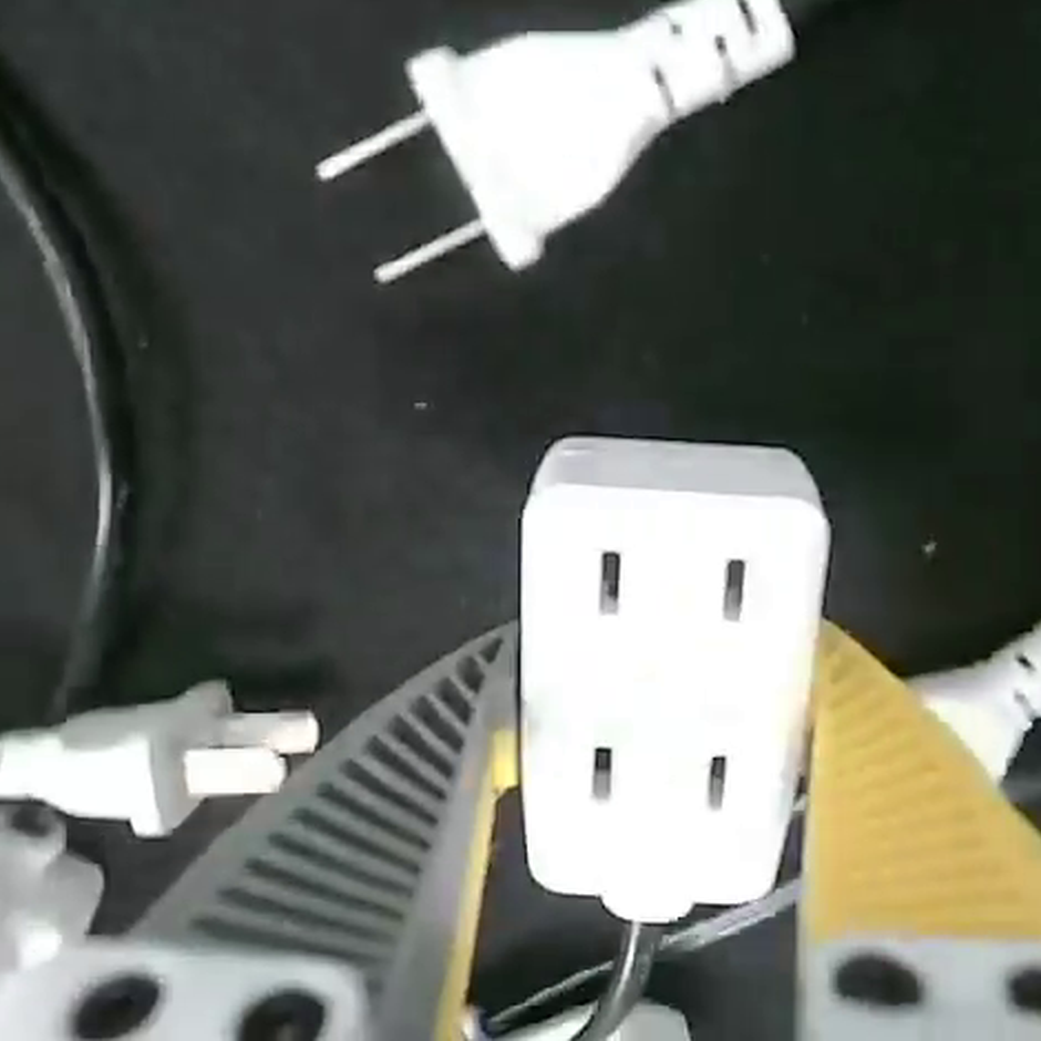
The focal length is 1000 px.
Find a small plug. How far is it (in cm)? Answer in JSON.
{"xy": [122, 754], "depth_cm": 13.5}
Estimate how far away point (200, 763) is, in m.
0.14
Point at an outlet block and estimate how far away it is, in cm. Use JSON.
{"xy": [676, 687], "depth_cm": 11.0}
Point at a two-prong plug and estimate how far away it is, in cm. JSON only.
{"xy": [565, 134], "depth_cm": 11.5}
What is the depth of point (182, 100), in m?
0.12
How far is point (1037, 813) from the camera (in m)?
0.17
